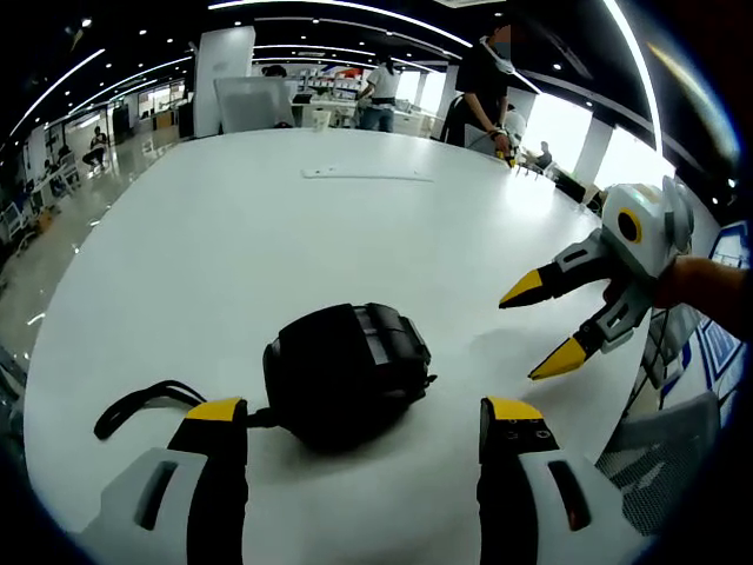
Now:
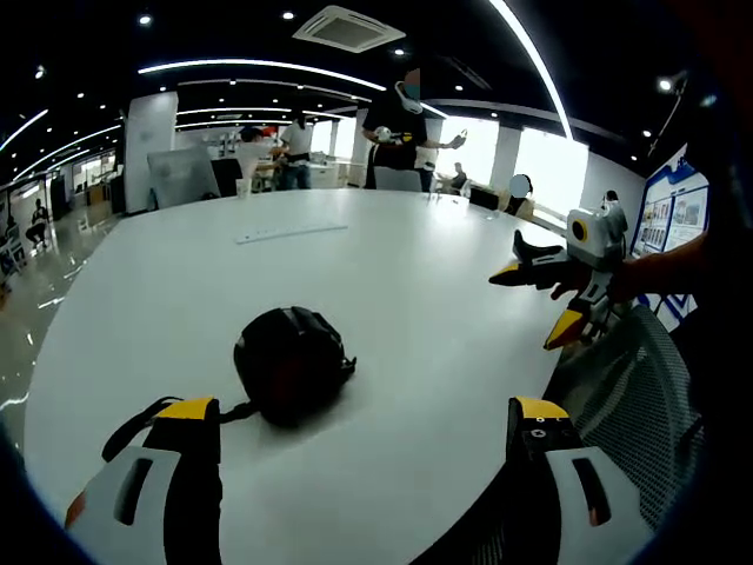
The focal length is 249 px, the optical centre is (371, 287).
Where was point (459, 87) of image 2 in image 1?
[557, 66]
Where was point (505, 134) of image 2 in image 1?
[597, 127]
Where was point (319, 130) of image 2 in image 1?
[406, 78]
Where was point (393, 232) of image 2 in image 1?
[483, 199]
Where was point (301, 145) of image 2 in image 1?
[387, 89]
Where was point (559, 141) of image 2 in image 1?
[647, 152]
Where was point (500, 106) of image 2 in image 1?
[596, 97]
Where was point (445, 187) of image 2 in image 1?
[528, 163]
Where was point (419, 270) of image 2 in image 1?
[510, 253]
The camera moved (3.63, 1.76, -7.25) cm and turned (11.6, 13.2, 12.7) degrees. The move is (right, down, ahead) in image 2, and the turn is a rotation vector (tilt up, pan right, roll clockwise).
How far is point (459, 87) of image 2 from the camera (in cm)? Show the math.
In image 1: (557, 66)
Lens distortion: too large to triangulate
Estimated depth ≈ 369.1 cm
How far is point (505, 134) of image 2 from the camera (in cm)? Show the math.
In image 1: (597, 127)
Lens distortion: too large to triangulate
Estimated depth ≈ 422.3 cm
